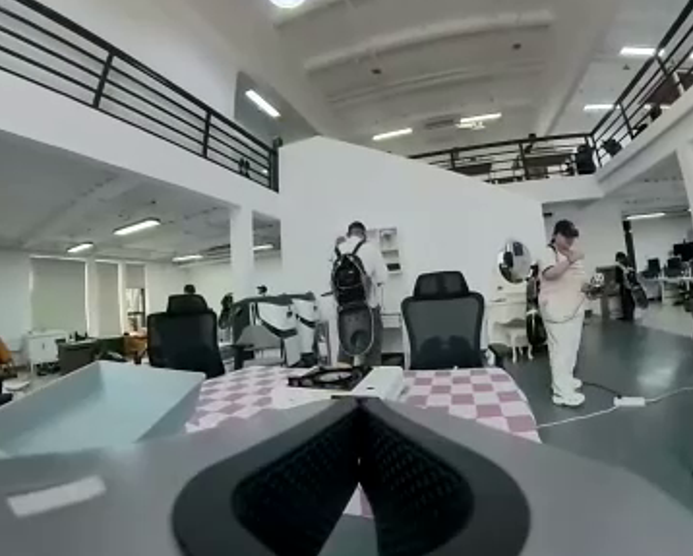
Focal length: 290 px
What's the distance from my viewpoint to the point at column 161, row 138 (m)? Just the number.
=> 2.801
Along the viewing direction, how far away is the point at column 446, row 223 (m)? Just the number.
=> 3.856
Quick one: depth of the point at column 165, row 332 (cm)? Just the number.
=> 214.3
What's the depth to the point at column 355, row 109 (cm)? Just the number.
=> 764.4
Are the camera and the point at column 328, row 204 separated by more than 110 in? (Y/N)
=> Y
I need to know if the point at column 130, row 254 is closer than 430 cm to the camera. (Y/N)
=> N
